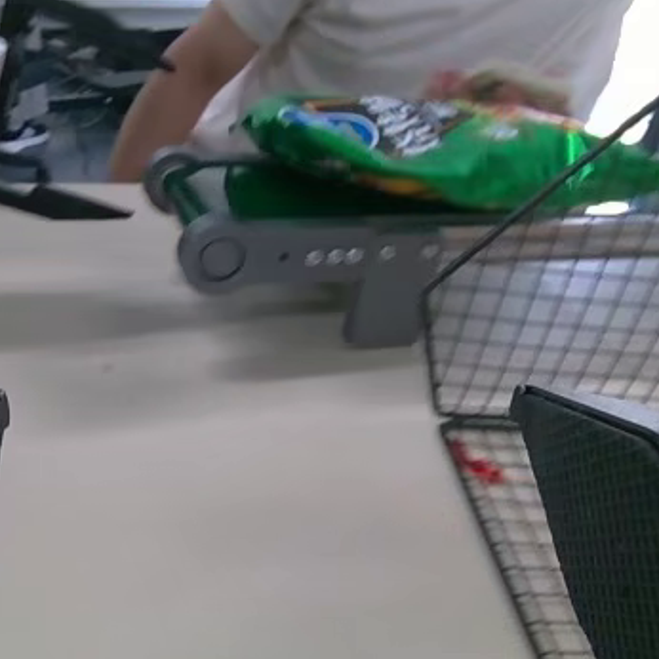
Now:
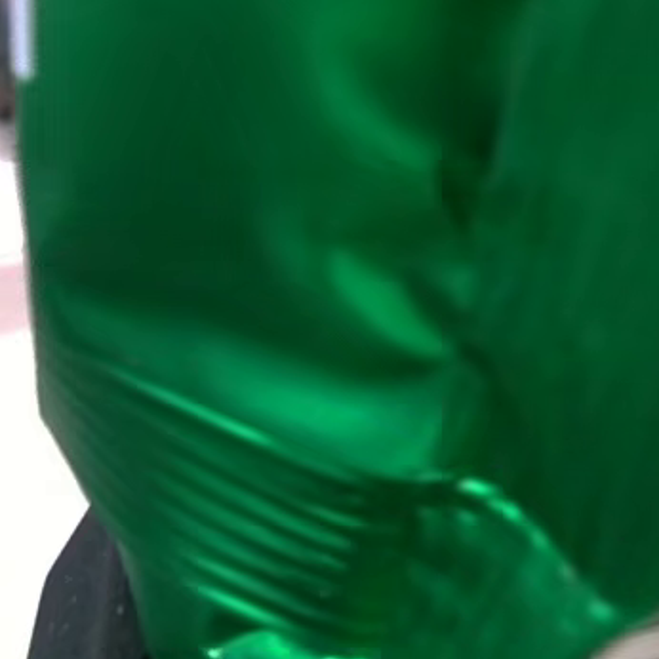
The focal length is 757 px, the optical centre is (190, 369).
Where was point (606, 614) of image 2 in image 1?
moved
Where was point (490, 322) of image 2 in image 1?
moved
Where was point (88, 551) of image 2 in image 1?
on the gripper
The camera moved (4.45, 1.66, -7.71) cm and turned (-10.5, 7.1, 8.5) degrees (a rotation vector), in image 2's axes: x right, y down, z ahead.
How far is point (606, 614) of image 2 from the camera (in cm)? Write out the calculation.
Same point in image 1: it moved, so can't triangulate
Estimated depth: about 4.6 cm
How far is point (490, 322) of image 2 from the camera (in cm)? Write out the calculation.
Same point in image 1: it moved, so can't triangulate
Estimated depth: about 4.3 cm
